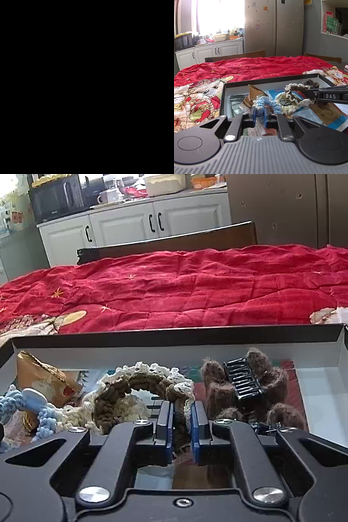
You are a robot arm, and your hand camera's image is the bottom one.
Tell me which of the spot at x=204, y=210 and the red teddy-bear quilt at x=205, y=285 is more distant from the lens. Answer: The spot at x=204, y=210
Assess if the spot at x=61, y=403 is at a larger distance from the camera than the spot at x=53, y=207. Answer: No
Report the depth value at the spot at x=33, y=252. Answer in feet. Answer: 6.7 feet
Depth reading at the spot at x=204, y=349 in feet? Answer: 0.8 feet
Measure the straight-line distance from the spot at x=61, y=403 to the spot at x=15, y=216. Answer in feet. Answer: 7.1 feet
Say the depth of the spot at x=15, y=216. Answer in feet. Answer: 6.0 feet
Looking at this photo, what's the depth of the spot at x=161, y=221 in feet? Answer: 5.4 feet
